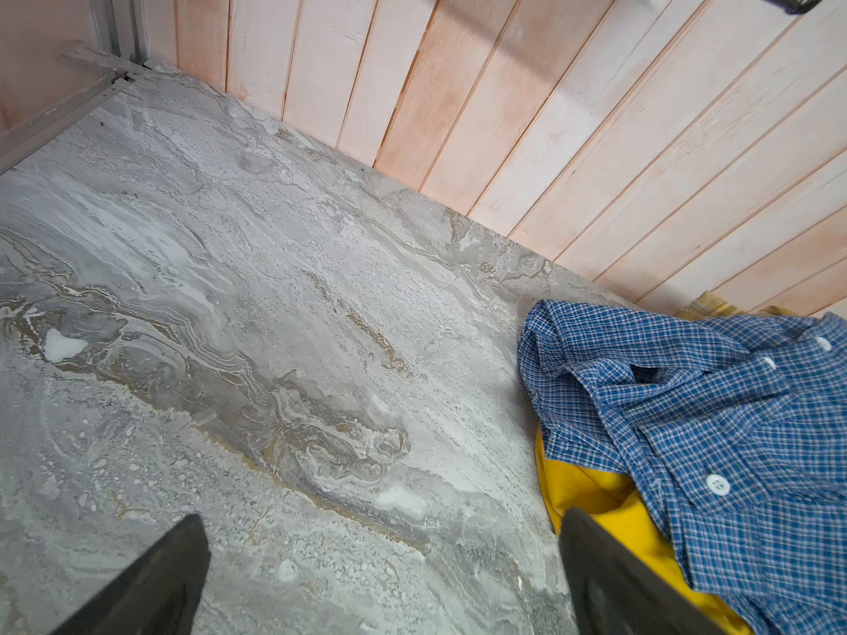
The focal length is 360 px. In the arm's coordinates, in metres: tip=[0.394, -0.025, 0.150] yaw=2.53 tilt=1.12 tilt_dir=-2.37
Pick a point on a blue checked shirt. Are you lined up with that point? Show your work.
Blue checked shirt: pixel (744, 413)
Spot straight below the gripper: (289, 569)
Gap right in the image: about 0.301 m
Gap up in the image: about 0.089 m
Image right, in the arm's axes = (cos(yaw), sin(yaw)) = (cos(2.53), sin(2.53)) = (-0.819, 0.574)
Image up, in the arm's axes = (-sin(yaw), cos(yaw)) = (-0.574, -0.819)
Move = gap right * image right + gap up * image up = 0.301 * (-0.819, 0.574) + 0.089 * (-0.574, -0.819) = (-0.298, 0.100) m
New position = tip + move = (0.394, -0.025) + (-0.298, 0.100) = (0.096, 0.075) m
Length of the move = sqrt((-0.298)^2 + 0.100^2) = 0.314 m
Lined up (within 0.02 m)? 0.314 >= 0.02, so no
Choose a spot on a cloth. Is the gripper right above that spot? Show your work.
Cloth: pixel (602, 492)
Spot straight below the gripper: (289, 569)
Gap right in the image: about 0.212 m
Gap up in the image: about 0.045 m
Image right, in the arm's axes = (cos(yaw), sin(yaw)) = (cos(2.53), sin(2.53)) = (-0.819, 0.574)
Image up, in the arm's axes = (-sin(yaw), cos(yaw)) = (-0.574, -0.819)
Move = gap right * image right + gap up * image up = 0.212 * (-0.819, 0.574) + 0.045 * (-0.574, -0.819) = (-0.199, 0.085) m
New position = tip + move = (0.394, -0.025) + (-0.199, 0.085) = (0.195, 0.060) m
Length of the move = sqrt((-0.199)^2 + 0.085^2) = 0.216 m
Lined up (within 0.02 m)? 0.216 >= 0.02, so no
